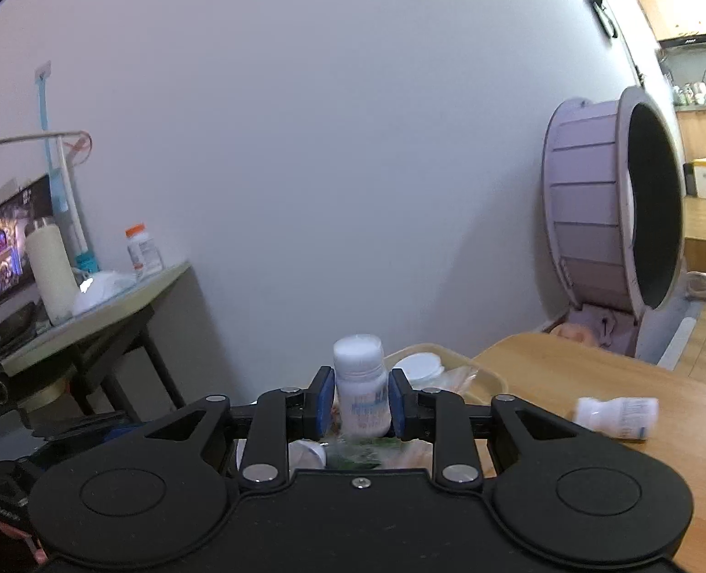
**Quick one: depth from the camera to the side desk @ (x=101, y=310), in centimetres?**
26.1

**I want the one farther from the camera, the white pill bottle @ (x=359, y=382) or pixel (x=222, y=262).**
pixel (x=222, y=262)

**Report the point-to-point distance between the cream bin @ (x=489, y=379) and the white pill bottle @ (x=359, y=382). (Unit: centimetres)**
16.4

